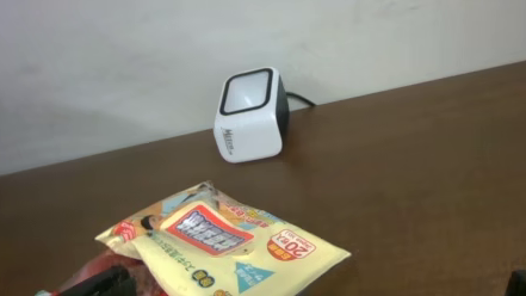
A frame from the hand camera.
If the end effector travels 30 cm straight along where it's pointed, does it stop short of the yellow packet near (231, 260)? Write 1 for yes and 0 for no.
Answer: 0
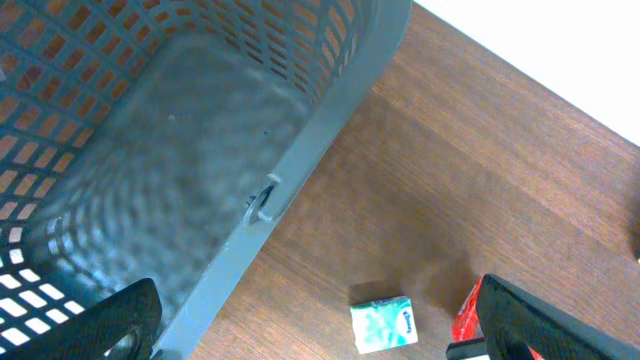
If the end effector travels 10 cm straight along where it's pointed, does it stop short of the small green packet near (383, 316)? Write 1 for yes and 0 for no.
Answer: 1
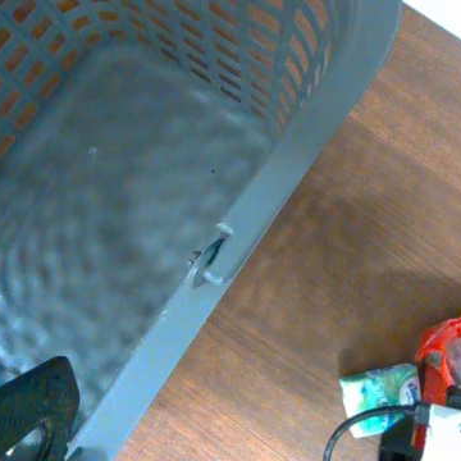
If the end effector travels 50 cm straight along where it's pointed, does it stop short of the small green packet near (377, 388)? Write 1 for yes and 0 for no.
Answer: 0
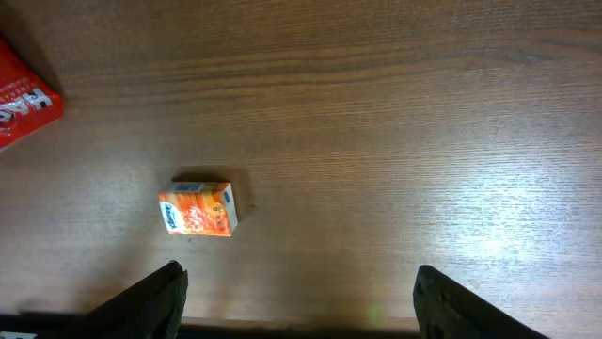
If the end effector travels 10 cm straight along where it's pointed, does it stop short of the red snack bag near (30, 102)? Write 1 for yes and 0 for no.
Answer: 1
